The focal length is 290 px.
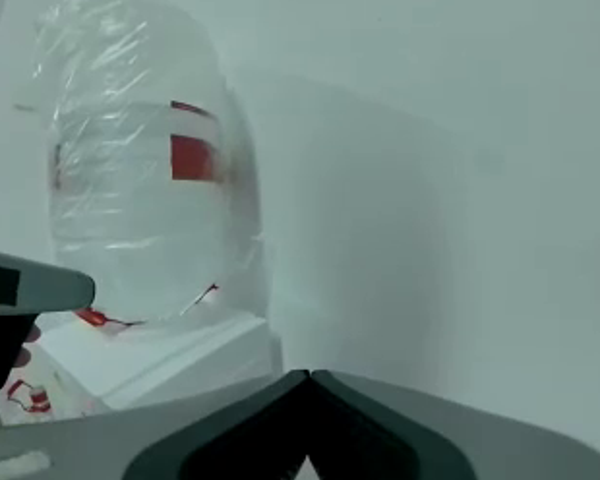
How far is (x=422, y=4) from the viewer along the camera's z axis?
348 mm

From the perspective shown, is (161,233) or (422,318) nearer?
(161,233)

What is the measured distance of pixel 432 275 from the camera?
0.392 m

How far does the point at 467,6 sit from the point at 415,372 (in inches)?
22.31

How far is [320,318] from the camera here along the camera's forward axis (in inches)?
18.33

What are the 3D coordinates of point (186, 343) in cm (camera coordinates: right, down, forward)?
(-14.4, 13.1, 35.2)

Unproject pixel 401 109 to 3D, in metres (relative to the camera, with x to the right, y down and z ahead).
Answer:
(0.145, -0.188, 0.383)

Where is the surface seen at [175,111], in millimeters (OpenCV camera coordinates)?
(-154, -156, 328)

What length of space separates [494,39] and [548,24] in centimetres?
9.4

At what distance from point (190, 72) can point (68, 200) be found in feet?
0.730

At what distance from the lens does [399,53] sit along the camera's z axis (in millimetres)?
373

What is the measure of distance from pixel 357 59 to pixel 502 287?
40.0 centimetres

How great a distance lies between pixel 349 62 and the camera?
1.325 feet

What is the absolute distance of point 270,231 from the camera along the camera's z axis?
48.5 centimetres

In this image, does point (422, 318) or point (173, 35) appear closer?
point (173, 35)

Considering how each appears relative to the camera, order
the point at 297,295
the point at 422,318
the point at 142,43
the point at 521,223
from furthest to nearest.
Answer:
the point at 297,295, the point at 422,318, the point at 521,223, the point at 142,43

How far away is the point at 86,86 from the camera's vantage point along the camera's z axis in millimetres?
281

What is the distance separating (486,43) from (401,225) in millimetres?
298

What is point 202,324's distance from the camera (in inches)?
15.87

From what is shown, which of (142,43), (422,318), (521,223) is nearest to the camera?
(142,43)

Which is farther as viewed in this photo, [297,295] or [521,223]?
[297,295]

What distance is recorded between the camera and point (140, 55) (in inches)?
11.65

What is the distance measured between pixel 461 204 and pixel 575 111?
218 millimetres
